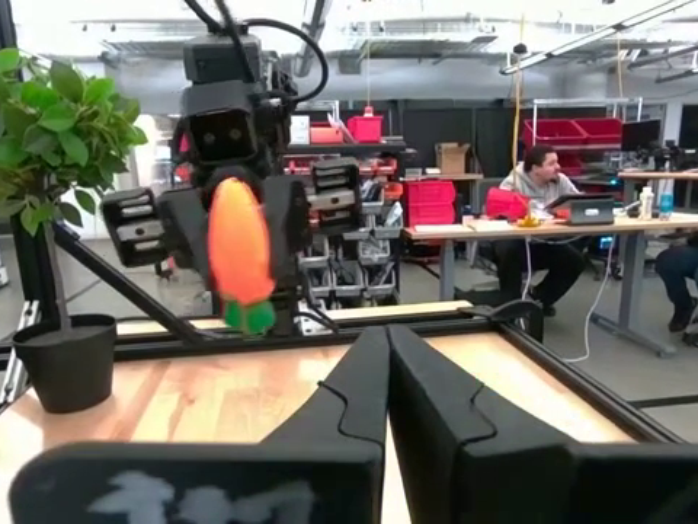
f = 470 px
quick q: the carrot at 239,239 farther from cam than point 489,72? No.
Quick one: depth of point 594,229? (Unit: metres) 2.19 meters.
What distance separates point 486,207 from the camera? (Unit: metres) 2.55 meters.
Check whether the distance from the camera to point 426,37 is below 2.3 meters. No.
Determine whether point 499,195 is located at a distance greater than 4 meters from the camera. No.
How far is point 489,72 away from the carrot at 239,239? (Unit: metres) 4.68 meters.
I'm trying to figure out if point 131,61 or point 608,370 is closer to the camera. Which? Point 608,370.
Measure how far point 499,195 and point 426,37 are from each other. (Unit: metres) 2.38 meters.
